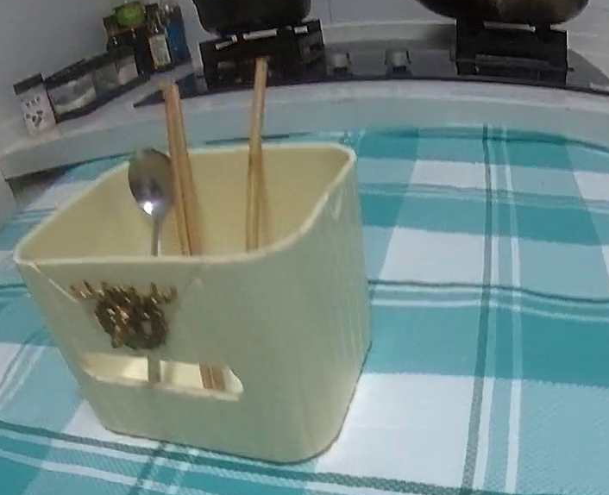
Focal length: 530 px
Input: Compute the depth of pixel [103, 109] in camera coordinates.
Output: about 91.8 cm
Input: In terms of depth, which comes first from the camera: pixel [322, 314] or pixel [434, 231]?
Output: pixel [322, 314]
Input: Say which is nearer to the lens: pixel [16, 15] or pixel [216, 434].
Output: pixel [216, 434]
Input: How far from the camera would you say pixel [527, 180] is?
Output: about 52.3 cm
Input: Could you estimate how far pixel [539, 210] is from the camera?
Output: about 45.8 cm
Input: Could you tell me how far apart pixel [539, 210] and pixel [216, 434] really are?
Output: about 35.6 cm
